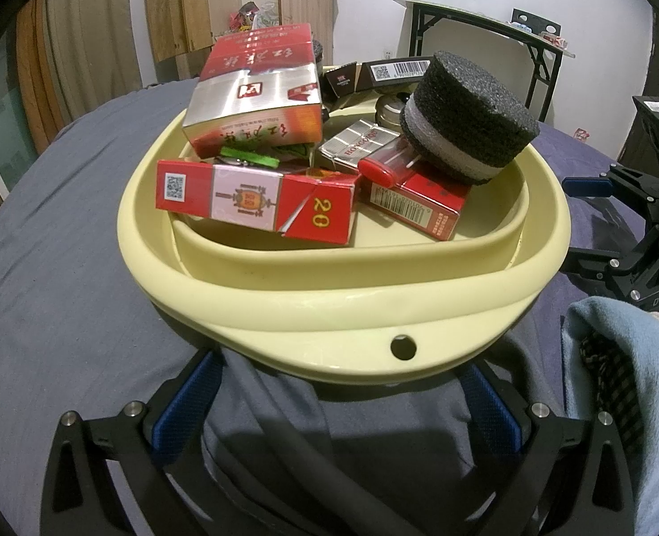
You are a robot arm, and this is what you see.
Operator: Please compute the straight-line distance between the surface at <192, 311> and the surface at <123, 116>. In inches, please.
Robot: 17.3 inches
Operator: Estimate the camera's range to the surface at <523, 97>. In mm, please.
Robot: 1253 millimeters
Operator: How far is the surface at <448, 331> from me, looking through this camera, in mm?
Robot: 71 millimeters
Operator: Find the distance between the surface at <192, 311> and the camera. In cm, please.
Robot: 7.8 centimeters
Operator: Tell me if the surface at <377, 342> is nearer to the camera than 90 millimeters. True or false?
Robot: true
